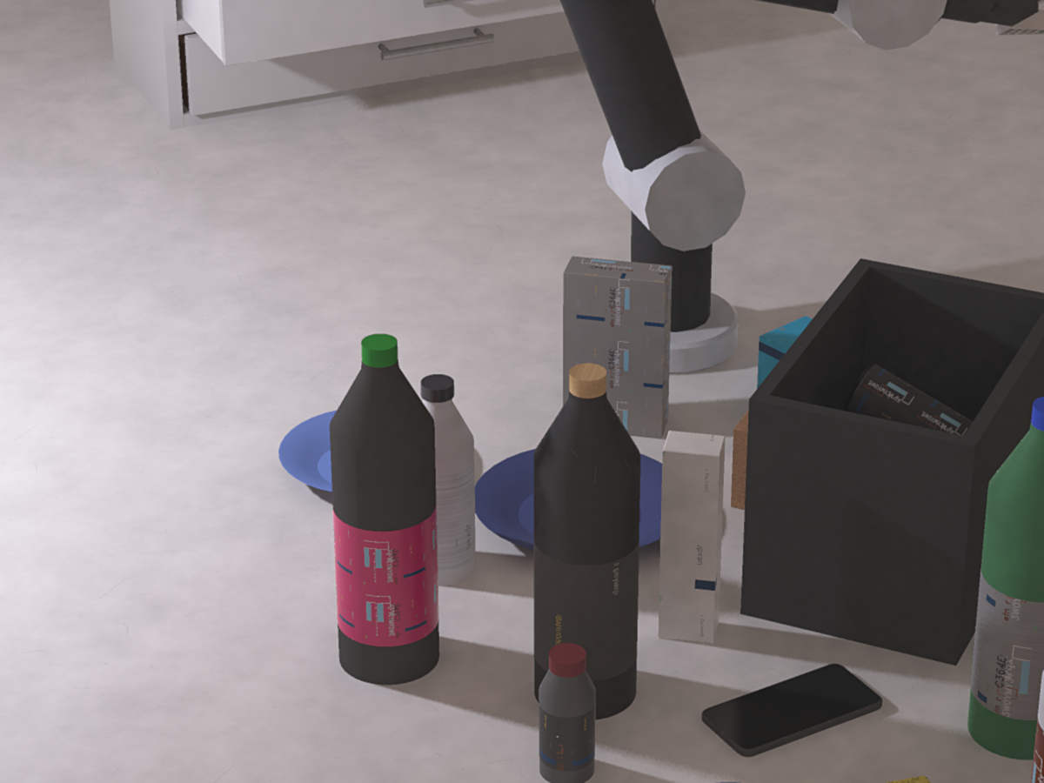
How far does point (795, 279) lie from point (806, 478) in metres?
0.710

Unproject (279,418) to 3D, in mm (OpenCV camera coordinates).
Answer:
(-244, 28, 2850)

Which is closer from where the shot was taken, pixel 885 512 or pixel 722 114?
pixel 885 512

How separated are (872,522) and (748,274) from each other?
742 millimetres

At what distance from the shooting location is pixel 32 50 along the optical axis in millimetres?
3715

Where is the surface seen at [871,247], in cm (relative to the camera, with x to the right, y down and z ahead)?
(39.3, -16.2, 319.0)

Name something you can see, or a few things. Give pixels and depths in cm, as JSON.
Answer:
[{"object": "box", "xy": [691, 536], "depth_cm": 244.4}, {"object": "phone", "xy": [791, 710], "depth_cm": 239.1}]

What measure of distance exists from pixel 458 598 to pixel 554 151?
0.994m

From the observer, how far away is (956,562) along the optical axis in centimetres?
241.4

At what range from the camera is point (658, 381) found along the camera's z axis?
2781mm

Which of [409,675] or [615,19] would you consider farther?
[615,19]

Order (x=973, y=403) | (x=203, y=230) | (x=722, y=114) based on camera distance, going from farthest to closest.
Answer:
(x=722, y=114) > (x=203, y=230) > (x=973, y=403)

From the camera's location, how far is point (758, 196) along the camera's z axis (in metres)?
3.311

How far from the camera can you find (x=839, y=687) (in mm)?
2419

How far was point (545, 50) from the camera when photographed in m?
3.636

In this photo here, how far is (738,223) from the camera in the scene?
3.247 metres

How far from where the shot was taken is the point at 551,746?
229.8 cm

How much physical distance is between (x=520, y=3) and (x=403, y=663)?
121.3 centimetres
